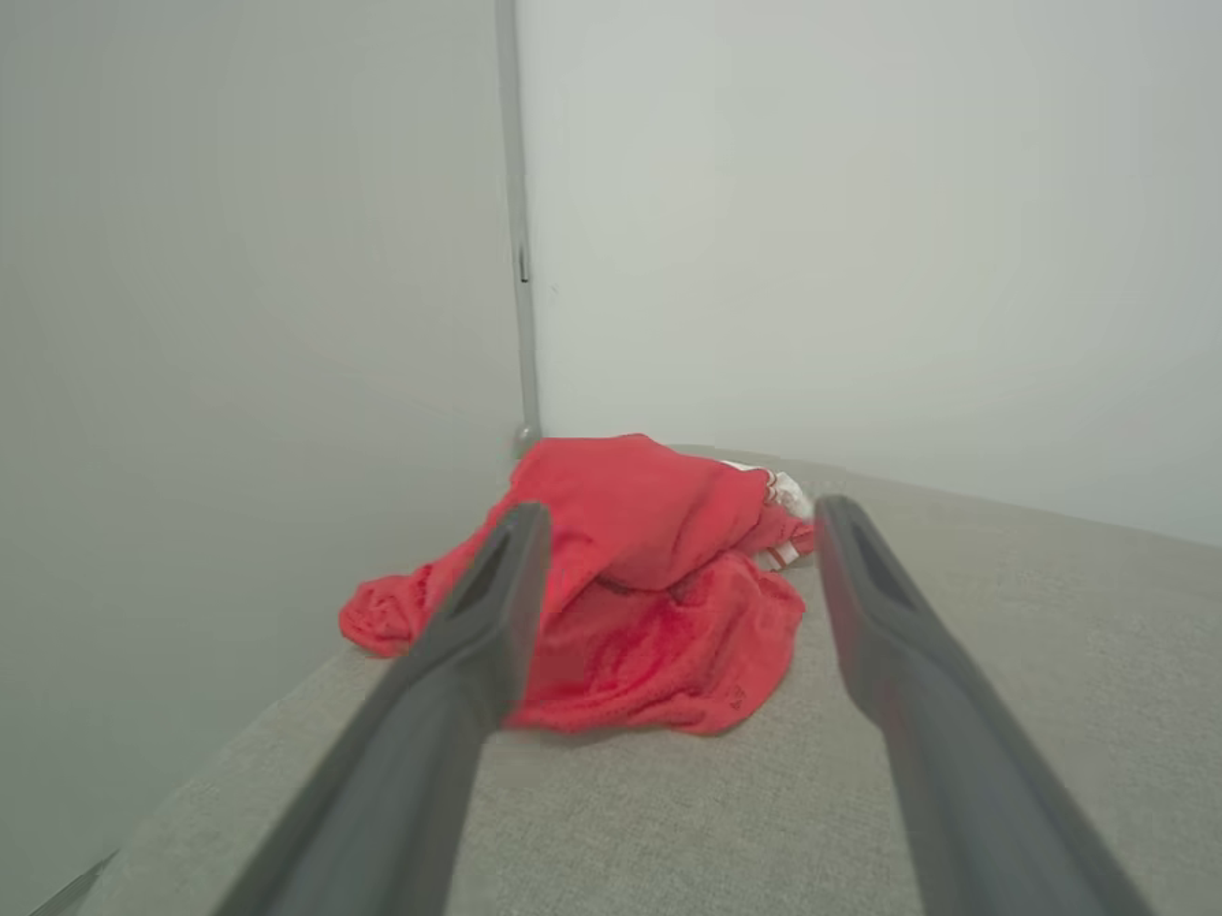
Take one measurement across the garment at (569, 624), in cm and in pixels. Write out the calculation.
Physical span ~ 13.9 cm
Opposite edges: (556, 732), (594, 439)
Span in the image = sqrt((594 - 556)**2 + (732 - 439)**2) = 295 px
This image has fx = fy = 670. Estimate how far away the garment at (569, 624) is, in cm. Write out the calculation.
Distance from the camera = focal length * physical span / span in the image = 670 * 13.9 / 295 = 31.6 cm
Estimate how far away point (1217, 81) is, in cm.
52.8
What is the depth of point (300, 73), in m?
0.540
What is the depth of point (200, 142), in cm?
48.1
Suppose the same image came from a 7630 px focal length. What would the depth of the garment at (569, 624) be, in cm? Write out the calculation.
Distance from the camera = focal length * physical span / span in the image = 7630 * 13.9 / 295 = 359.5 cm
